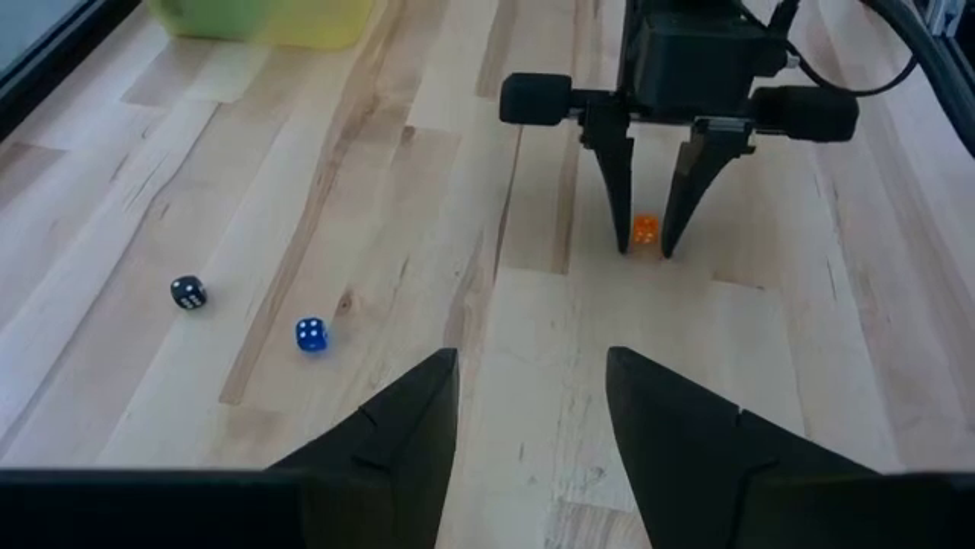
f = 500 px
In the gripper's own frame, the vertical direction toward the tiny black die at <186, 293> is down.
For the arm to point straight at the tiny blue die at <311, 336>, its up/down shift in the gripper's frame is 2.5 inches down.
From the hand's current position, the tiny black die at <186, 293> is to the left.
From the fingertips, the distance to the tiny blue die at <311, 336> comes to 7.3 inches.
